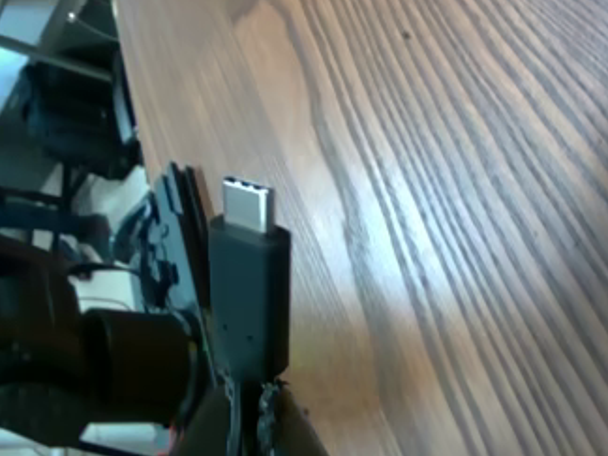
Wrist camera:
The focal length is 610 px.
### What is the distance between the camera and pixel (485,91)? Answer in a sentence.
It's roughly 26.8cm from the lens.

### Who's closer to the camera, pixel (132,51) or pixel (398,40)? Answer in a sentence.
Pretty sure it's pixel (398,40).

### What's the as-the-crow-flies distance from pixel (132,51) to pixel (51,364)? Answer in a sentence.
I'd say 37.4cm.

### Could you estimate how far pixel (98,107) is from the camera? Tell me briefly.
202.7cm from the camera.

